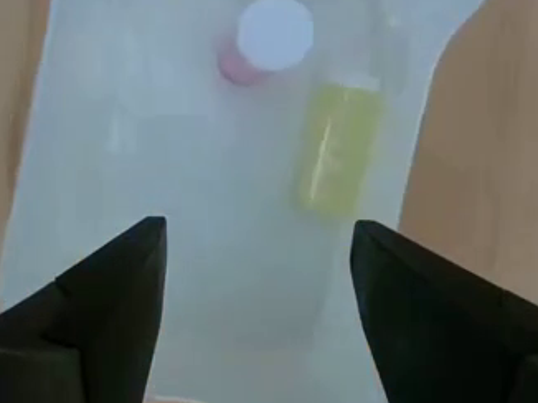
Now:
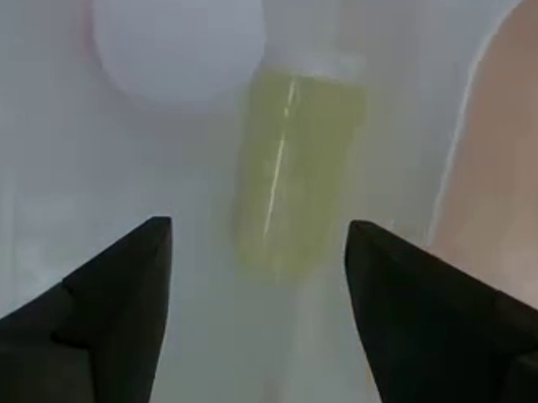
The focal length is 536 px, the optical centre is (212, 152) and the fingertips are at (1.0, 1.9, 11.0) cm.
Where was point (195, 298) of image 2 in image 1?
[262, 230]
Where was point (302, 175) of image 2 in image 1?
[341, 155]
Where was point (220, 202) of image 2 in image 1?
[284, 165]
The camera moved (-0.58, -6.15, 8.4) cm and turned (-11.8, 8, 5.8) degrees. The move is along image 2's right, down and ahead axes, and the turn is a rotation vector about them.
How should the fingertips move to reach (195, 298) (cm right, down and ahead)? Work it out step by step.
Match in image 1: (262, 230)
Lens distortion: small
With the camera's turn undone = (262, 230) rotated by (11.8, -8, -5.8) degrees = (189, 117)
Disparity in y = 117 - 298 = -181 px
Pixels from centre = 117 - 152 = -35 px
Depth = (focal length * move down - pixels from centre * move ahead) / disparity = (536 * (-6.15) - (-35) * 8.4) / (-181) = (-3296.4 - (-294)) / (-181) = -3002.4 / (-181) = 16.6 cm
Right of the camera = (x - centre x) * depth / focal length = (195 - 212) * 16.6 / 536 = -0.5 cm
Down from the camera = (y - centre y) * depth / focal length = (298 - 152) * 16.6 / 536 = 4.5 cm
Offset = (right, down, depth) - fingertips = (-0.5, 4.5, 16.6) - (1.0, 1.9, 11.0) = (-1.5, 2.6, 5.6) cm
Between the fingers? no
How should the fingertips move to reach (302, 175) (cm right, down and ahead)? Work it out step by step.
Match in image 1: (341, 155)
Lens distortion: small
With the camera's turn undone = (341, 155) rotated by (11.8, -8, -5.8) degrees = (260, 35)
Disparity in y = 35 - 175 = -140 px
Pixels from centre = 35 - 152 = -117 px
Depth = (focal length * move down - pixels from centre * move ahead) / disparity = (536 * (-6.15) - (-117) * 8.4) / (-140) = (-3296.4 - (-982.8)) / (-140) = -2313.6 / (-140) = 16.5 cm
Right of the camera = (x - centre x) * depth / focal length = (302 - 212) * 16.5 / 536 = 2.8 cm
Down from the camera = (y - centre y) * depth / focal length = (175 - 152) * 16.5 / 536 = 0.7 cm
Offset = (right, down, depth) - fingertips = (2.8, 0.7, 16.5) - (1.0, 1.9, 11.0) = (1.8, -1.2, 5.5) cm
Between the fingers? no
